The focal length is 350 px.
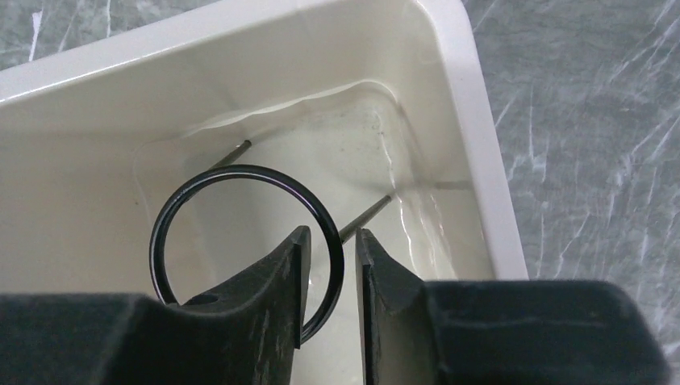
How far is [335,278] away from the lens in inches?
5.59

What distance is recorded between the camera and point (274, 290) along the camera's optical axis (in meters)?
0.08

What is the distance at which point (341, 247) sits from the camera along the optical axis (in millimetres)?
143

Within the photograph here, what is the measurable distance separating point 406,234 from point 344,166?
2.69 inches

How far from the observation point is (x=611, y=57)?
23.8cm

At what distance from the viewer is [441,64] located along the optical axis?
0.371 ft

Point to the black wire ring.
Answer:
(240, 170)

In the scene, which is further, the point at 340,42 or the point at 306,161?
the point at 306,161

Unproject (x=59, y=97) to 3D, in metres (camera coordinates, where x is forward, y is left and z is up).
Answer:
(0.127, 0.102, 0.034)

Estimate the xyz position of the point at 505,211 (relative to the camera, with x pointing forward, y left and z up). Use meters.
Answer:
(0.115, -0.055, -0.006)

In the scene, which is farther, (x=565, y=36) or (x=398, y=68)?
(x=565, y=36)

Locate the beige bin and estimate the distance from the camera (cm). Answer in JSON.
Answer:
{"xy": [240, 31], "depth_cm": 11.6}

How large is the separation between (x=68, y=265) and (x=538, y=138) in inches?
11.71

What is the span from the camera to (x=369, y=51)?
153mm

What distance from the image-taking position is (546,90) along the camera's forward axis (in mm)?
244

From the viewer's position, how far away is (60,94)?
0.13m

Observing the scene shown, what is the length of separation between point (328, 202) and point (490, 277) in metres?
0.16

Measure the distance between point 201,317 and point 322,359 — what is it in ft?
0.87

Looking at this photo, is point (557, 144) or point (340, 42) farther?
point (557, 144)
